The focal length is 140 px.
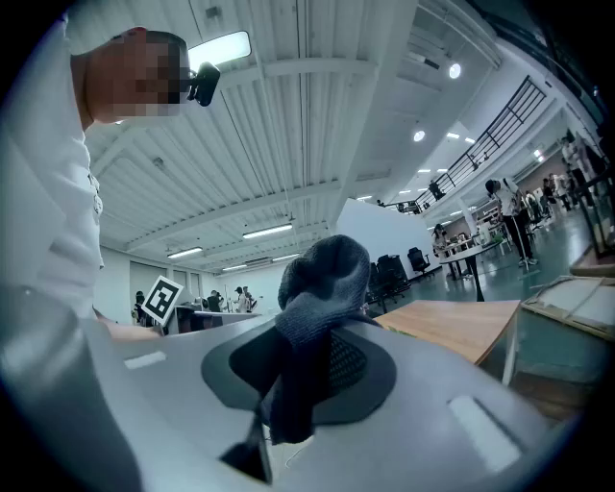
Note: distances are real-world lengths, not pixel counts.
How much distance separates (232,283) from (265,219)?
3419 mm

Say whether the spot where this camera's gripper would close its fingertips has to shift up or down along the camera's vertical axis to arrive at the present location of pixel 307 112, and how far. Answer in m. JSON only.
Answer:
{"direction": "up", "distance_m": 1.535}

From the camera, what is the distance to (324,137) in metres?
1.725

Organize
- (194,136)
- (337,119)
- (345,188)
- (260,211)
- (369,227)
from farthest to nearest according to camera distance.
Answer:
1. (369,227)
2. (260,211)
3. (345,188)
4. (337,119)
5. (194,136)

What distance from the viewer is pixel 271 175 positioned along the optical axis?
7.225 feet

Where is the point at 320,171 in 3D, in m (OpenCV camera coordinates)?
(0.283, -1.220, 2.365)

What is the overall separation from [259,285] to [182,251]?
306.4 centimetres

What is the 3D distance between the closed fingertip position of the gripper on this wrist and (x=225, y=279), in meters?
6.301

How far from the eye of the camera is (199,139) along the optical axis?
1.268 metres

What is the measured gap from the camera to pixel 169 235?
8.334 ft

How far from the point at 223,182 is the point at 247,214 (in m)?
1.156

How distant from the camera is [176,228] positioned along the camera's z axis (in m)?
2.489

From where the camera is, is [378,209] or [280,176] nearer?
[280,176]

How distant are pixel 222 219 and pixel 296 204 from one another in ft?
5.261

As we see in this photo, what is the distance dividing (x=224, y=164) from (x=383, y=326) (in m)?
2.595

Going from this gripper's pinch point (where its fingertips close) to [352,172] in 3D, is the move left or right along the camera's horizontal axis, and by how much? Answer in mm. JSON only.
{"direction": "right", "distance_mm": 787}

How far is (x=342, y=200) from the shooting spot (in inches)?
117.72

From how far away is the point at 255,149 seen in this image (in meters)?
1.666

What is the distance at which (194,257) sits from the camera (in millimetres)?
4187

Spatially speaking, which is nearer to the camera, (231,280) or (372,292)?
(372,292)

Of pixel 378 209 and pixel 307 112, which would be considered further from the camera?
pixel 378 209

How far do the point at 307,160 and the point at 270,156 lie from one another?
57.3 centimetres

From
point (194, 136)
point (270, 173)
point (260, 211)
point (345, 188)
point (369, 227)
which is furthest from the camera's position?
point (369, 227)

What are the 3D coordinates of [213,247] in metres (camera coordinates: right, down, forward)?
(-2.978, 0.191, 4.331)

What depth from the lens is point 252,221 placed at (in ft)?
11.329

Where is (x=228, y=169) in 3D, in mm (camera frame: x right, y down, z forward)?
(-1103, -1049, 1841)

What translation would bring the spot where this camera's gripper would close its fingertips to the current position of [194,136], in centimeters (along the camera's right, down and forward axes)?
(-125.3, -126.0, 110.1)
